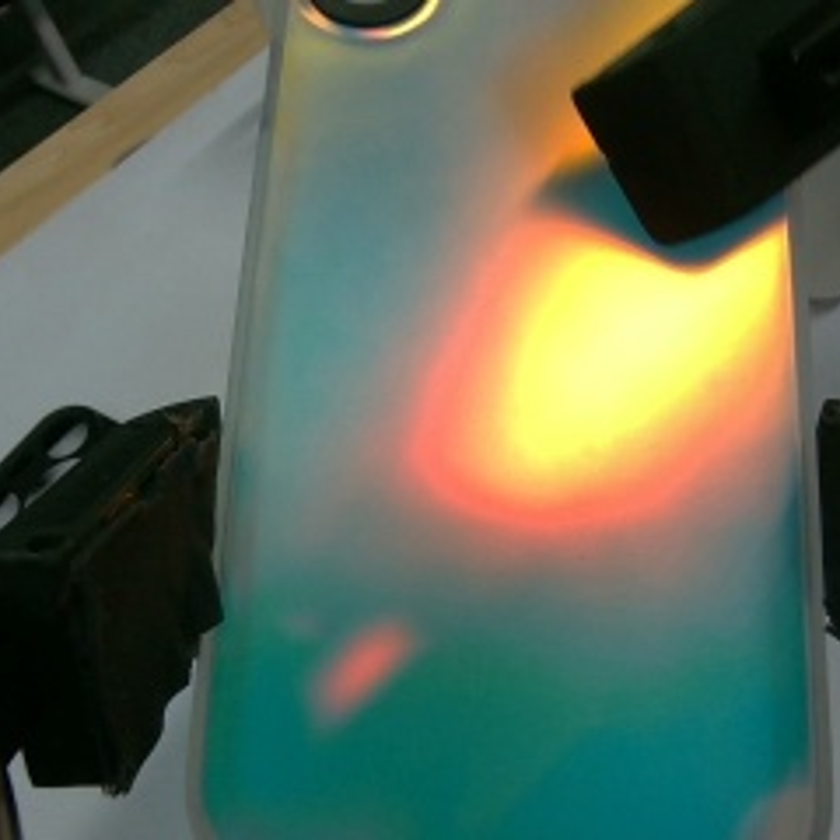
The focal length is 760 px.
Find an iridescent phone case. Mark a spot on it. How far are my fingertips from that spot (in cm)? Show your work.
Where the fingertips would meet: at (513, 464), depth ≈ 11.2 cm
Iridescent phone case: at (519, 656), depth ≈ 7.9 cm
Forward = object depth - fingertip depth = 7.9 - 11.2 = -3.3 cm
Right of the fingertips ≈ -0.3 cm
Down from the fingertips ≈ 1.8 cm
Straight-line distance = sqrt(forward^2 + right^2 + down^2) = sqrt((-3.3)^2 + (-0.3)^2 + 1.8^2) = 3.8 cm
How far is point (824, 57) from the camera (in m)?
0.08
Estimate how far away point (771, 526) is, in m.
0.08
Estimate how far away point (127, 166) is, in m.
0.40
